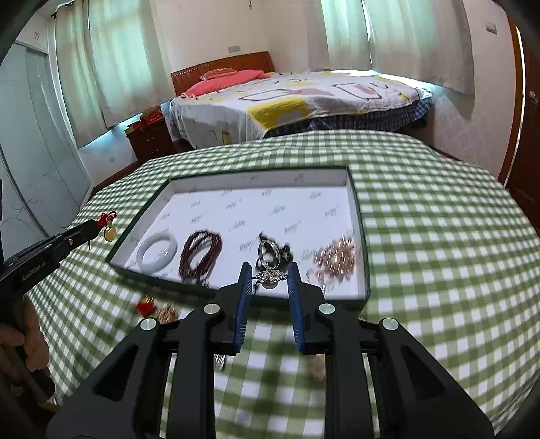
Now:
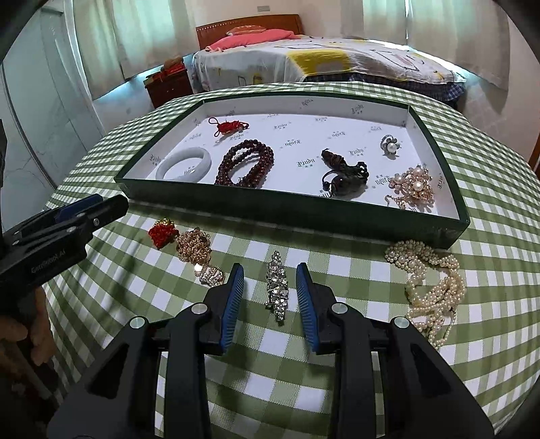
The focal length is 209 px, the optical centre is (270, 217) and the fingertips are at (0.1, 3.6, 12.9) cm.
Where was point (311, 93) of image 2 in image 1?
[257, 169]
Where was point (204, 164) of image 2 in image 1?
[171, 248]
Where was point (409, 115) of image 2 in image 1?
[347, 176]
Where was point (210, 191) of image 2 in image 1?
[174, 281]
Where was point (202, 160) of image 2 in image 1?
[170, 243]
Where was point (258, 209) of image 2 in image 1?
[206, 295]
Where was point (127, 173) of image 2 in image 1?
[113, 257]
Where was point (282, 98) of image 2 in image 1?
[234, 175]
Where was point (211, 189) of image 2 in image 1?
[173, 281]
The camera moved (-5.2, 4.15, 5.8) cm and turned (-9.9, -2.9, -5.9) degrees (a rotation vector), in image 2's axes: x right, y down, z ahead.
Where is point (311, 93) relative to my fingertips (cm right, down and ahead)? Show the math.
Match in image 1: (257, 169)
Lens distortion: too large to triangulate
Depth ≈ 25.0 cm
Right of the camera ≈ 5.7 cm
Down from the camera ≈ -17.4 cm
From the fingertips = (right, down, depth) − fingertips = (5.7, -17.4, 25.0) − (0.1, 3.6, 12.9) = (5.6, -21.0, 12.1) cm
Would the fingertips close on that exact spot? no
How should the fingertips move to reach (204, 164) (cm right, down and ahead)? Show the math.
Match in image 1: (171, 248)
Lens distortion: too large to triangulate
Depth ≈ 21.0 cm
Right of the camera ≈ -7.1 cm
Down from the camera ≈ -5.6 cm
From the fingertips = (right, down, depth) − fingertips = (-7.1, -5.6, 21.0) − (0.1, 3.6, 12.9) = (-7.2, -9.2, 8.1) cm
Would the fingertips close on that exact spot? no
